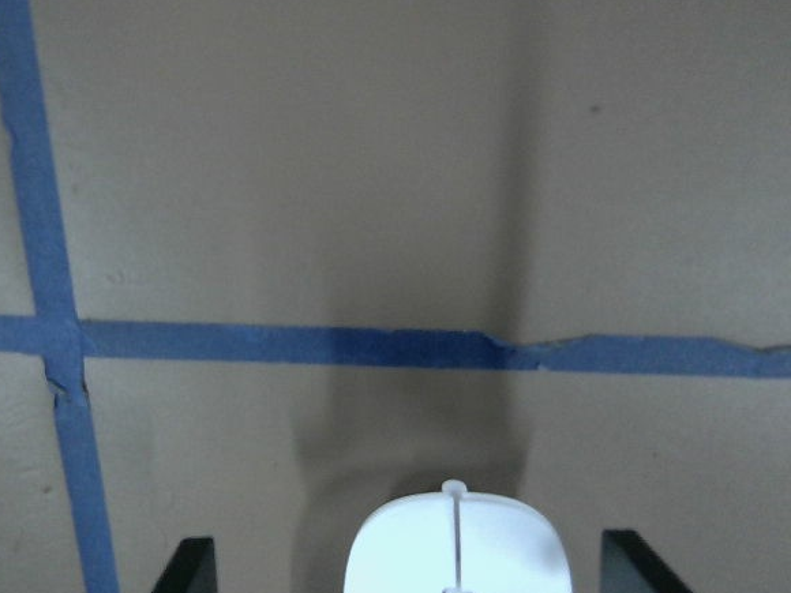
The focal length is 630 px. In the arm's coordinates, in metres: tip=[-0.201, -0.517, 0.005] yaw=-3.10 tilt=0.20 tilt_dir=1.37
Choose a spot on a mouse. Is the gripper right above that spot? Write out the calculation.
Mouse: at (453, 565)
Going straight down, the gripper lands at: (404, 547)
Offset right in the picture ≈ 0.012 m
Offset up in the picture ≈ 0.001 m
Picture right, in the arm's axes = (cos(yaw), sin(yaw)) = (cos(-3.10), sin(-3.10)) = (-0.999, -0.042)
Picture up, in the arm's axes = (-sin(yaw), cos(yaw)) = (0.042, -0.999)
Move = offset right · picture right + offset up · picture up = 0.012 · (-0.999, -0.042) + 0.001 · (0.042, -0.999) = (-0.012, -0.002) m
Target = tip + move = (-0.201, -0.517) + (-0.012, -0.002) = (-0.213, -0.519) m
Distance to move = √((-0.012)² + (-0.002)²) = 0.012 m
Lined up (within 0.02 m)? 0.012 < 0.02, so yes
